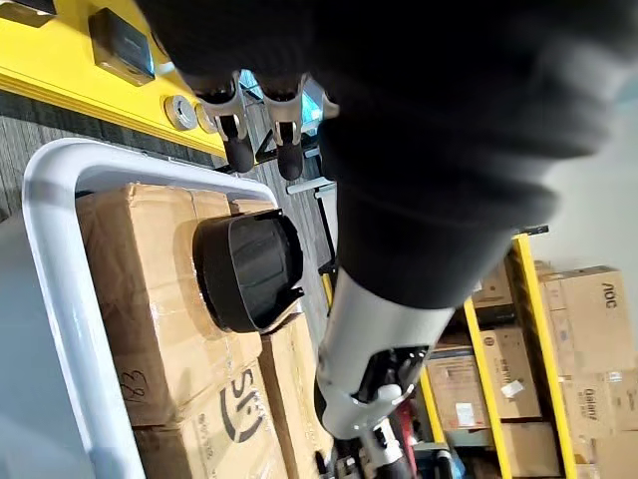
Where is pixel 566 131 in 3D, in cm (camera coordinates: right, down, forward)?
(4.3, -2.1, 5.4)

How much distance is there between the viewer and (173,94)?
2.445 ft

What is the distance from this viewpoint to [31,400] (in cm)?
24.5

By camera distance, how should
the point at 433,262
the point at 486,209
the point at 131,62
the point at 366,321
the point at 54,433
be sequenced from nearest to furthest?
1. the point at 486,209
2. the point at 433,262
3. the point at 366,321
4. the point at 54,433
5. the point at 131,62

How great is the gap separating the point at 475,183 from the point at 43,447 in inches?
14.63

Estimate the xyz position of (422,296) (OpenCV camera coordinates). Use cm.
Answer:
(3.7, 2.0, 12.0)

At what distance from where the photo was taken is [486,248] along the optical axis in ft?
0.29

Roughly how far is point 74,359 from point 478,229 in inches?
10.68

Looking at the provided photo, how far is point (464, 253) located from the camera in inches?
3.71

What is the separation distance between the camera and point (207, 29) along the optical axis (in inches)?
2.07

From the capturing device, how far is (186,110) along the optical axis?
0.76 metres

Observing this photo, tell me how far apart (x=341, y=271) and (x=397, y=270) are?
0.03 meters

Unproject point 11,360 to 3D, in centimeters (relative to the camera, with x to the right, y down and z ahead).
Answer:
(-26.7, 9.6, 25.1)

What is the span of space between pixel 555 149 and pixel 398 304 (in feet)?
0.27

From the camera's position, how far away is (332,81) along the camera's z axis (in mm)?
60

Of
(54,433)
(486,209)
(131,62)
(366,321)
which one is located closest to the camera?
(486,209)

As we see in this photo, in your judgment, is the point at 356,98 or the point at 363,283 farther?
the point at 363,283

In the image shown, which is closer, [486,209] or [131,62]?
[486,209]

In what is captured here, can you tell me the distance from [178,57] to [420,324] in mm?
125

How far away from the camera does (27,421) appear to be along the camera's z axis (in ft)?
0.83

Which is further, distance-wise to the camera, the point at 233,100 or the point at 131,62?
the point at 131,62

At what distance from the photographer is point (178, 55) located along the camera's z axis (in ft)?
0.21

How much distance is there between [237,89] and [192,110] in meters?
0.79
